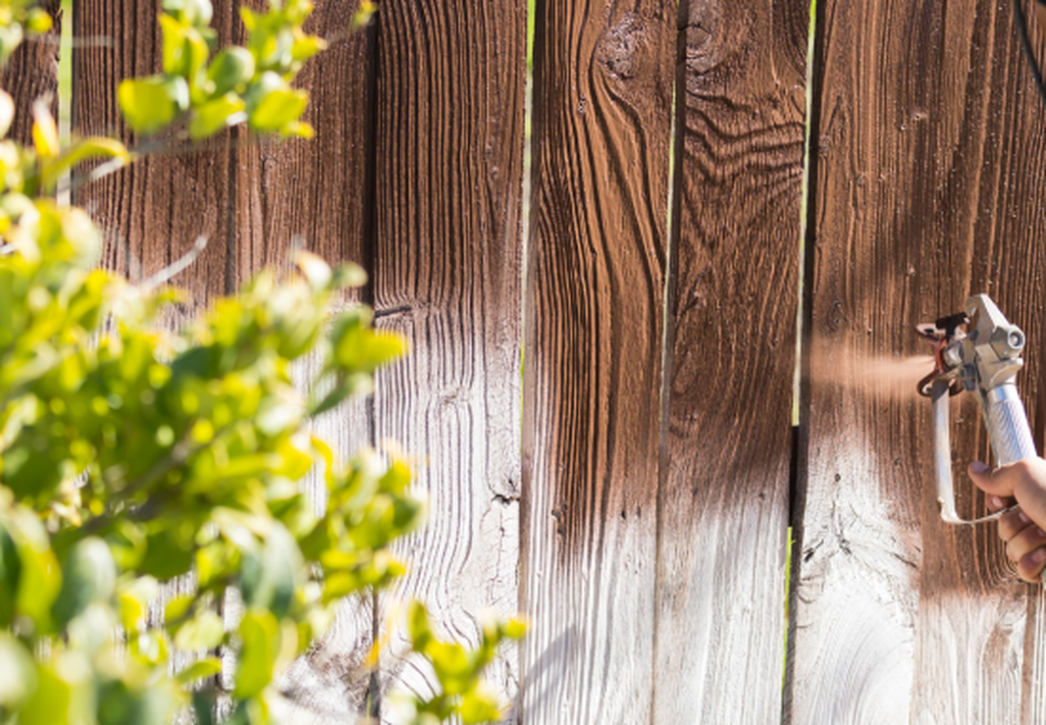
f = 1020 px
At what distance from the camera does the paint spray gun at pixel (x=980, y=377) appear? Measure in centimetres. Round it. Just the number.
87
Tell me the width of the paint spray gun at pixel (x=980, y=377) in the real world. Measure in centimetres. Round it. Just the number.
8
